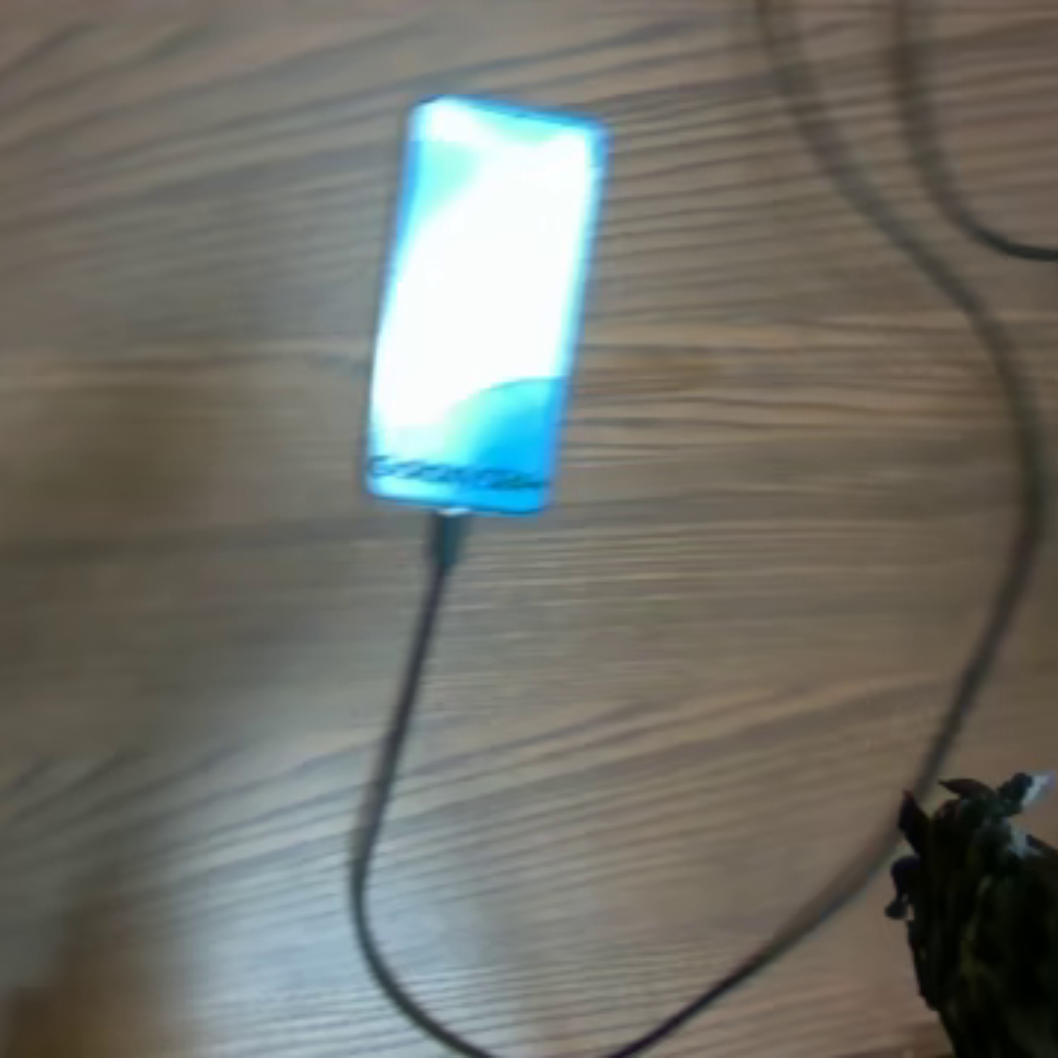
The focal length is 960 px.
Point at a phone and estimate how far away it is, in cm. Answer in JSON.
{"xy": [504, 163], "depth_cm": 37.1}
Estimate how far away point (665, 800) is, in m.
0.435
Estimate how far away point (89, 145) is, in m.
0.359
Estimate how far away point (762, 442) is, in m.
0.413
